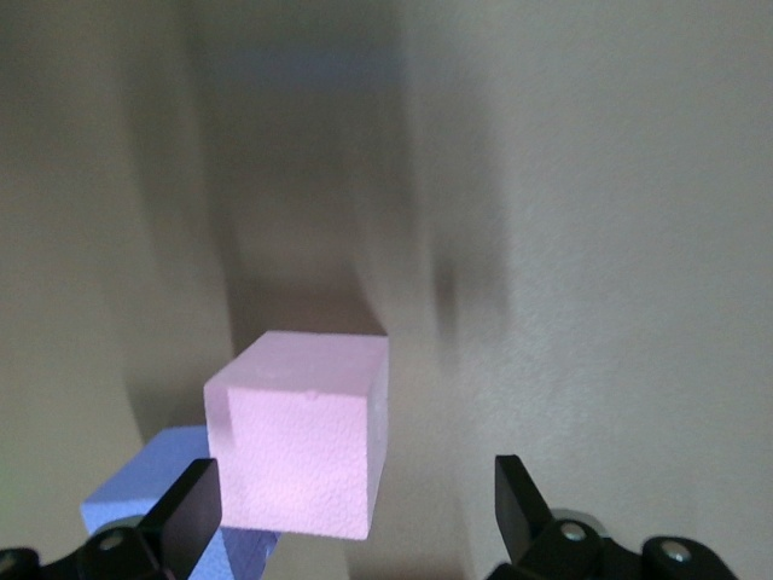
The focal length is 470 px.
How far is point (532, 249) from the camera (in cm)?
20.1
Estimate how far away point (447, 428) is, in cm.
22.6
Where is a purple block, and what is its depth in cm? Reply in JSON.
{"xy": [237, 555], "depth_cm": 18.6}
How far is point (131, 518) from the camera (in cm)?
15.0
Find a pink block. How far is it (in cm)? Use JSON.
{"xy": [296, 410], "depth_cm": 16.1}
